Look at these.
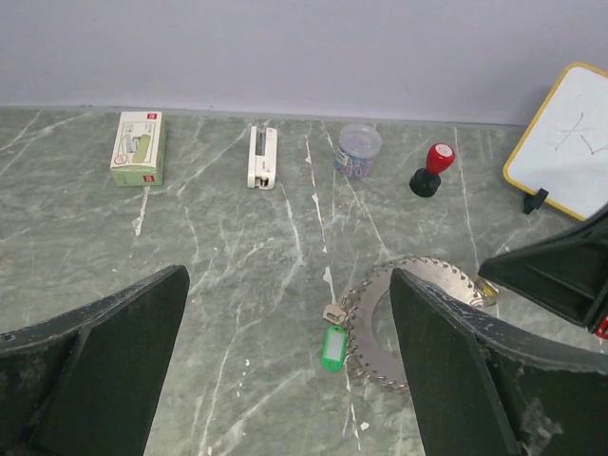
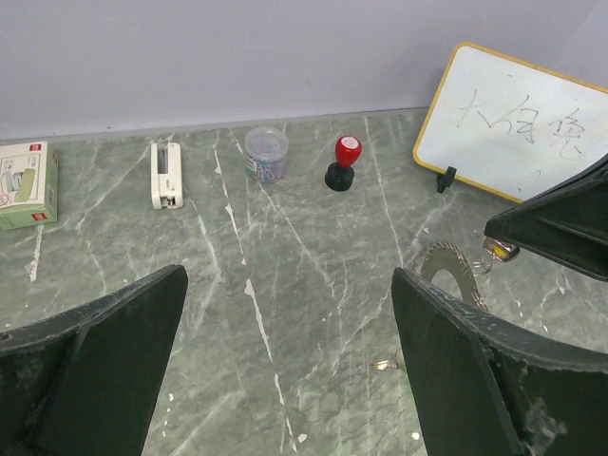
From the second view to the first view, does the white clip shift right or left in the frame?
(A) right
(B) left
(A) right

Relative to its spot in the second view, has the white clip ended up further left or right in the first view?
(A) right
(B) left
(A) right

